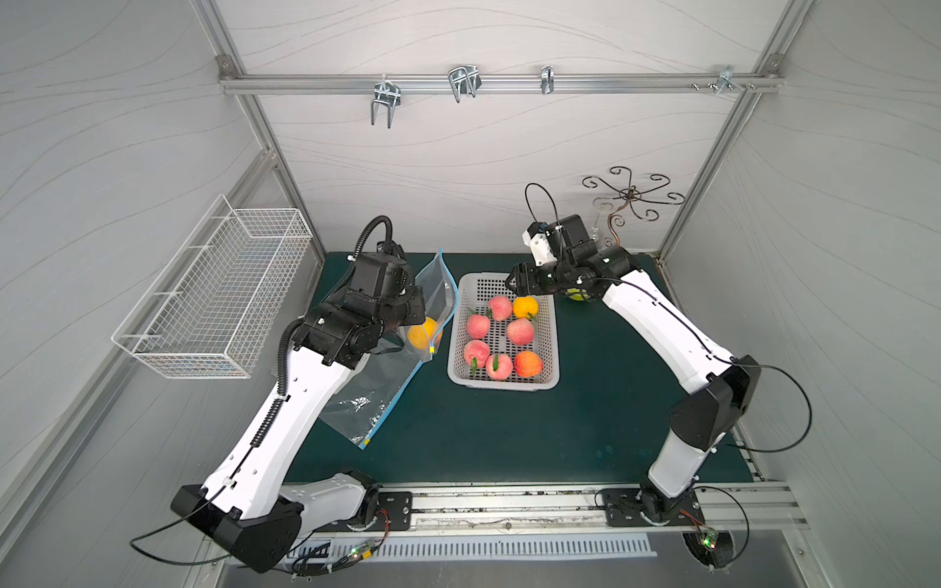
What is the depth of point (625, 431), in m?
0.856
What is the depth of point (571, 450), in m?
0.833
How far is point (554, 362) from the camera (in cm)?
86.8
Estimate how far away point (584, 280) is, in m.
0.561
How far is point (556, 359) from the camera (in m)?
0.869
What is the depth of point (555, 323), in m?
0.936
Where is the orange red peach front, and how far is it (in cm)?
(528, 364), 90.3 cm
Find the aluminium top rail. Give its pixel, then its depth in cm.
(694, 84), 80.1 cm
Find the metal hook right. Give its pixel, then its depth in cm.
(725, 79), 78.0 cm
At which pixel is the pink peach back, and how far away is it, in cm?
(500, 307), 101.6 cm
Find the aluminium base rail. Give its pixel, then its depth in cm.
(535, 505), 76.5 cm
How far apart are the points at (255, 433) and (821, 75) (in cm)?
113.6
